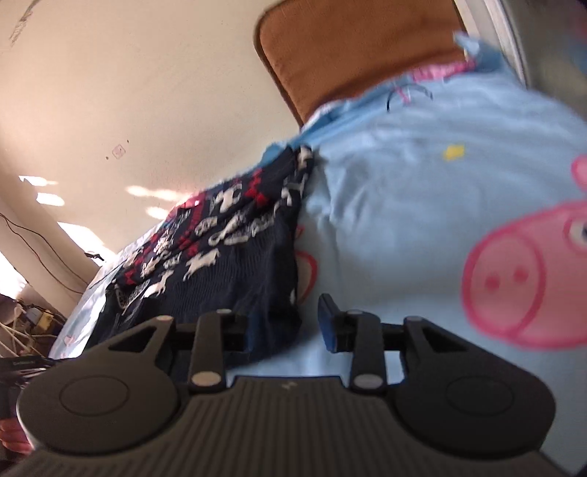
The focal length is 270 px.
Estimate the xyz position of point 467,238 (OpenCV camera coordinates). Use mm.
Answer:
(112, 0, 149)

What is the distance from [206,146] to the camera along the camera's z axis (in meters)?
0.45

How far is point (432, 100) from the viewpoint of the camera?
0.29 meters

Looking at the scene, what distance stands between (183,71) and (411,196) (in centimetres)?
39.5

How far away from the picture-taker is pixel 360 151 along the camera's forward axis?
31.0 centimetres

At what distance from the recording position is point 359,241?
8.18 inches

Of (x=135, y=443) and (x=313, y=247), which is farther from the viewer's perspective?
(x=313, y=247)

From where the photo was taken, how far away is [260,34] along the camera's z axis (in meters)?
0.31

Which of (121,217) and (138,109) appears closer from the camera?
(138,109)

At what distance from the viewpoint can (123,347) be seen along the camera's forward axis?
6.5 centimetres

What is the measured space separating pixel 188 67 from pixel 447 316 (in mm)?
469

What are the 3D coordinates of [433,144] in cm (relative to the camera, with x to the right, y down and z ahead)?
(14.2, -9.6, 23.9)

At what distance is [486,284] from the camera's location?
122mm

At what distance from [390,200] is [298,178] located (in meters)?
0.12

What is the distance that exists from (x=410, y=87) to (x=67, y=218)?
2.708 feet

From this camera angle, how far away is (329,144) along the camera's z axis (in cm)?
36.0

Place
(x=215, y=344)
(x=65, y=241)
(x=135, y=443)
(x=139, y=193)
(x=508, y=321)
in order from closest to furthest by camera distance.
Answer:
(x=135, y=443), (x=215, y=344), (x=508, y=321), (x=139, y=193), (x=65, y=241)
